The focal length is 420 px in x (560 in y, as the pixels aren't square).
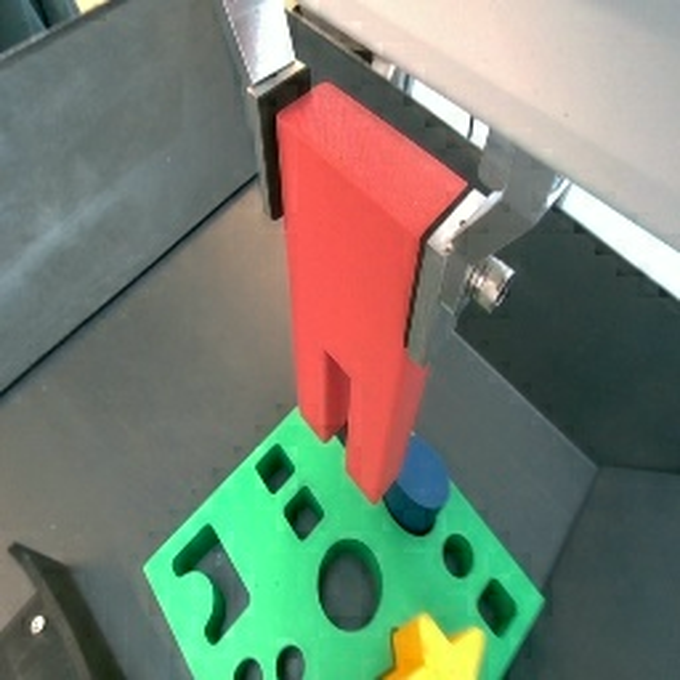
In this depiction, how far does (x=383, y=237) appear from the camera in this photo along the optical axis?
116mm

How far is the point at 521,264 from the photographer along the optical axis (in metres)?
0.403

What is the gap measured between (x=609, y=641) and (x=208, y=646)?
30.9 centimetres

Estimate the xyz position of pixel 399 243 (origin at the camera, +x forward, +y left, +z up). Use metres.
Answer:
(0.112, -0.018, 0.020)

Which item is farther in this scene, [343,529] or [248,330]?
[248,330]

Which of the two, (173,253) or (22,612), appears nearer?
(22,612)

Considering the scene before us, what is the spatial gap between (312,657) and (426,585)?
0.322 ft

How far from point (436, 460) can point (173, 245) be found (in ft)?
1.253

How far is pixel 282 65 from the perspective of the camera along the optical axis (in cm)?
12.9

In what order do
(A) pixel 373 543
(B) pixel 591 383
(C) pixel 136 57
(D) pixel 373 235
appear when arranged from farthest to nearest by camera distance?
(C) pixel 136 57
(B) pixel 591 383
(A) pixel 373 543
(D) pixel 373 235

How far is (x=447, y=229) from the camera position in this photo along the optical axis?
0.106 m

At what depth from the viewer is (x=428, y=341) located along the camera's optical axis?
12.2 centimetres

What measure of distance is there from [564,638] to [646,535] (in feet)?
0.321

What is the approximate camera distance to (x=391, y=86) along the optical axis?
424mm

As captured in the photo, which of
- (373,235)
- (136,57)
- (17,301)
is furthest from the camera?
(136,57)

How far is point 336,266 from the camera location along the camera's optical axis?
141mm

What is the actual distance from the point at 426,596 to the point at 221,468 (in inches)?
8.37

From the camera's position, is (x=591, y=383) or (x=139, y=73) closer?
(x=591, y=383)

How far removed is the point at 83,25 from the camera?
46.4cm

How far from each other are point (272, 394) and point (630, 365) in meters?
0.342

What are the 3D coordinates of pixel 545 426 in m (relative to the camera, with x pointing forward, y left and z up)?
(0.440, -0.228, -0.069)

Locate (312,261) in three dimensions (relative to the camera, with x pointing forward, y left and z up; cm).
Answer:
(15.1, 0.7, 2.1)

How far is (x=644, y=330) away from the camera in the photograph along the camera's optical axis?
347 millimetres
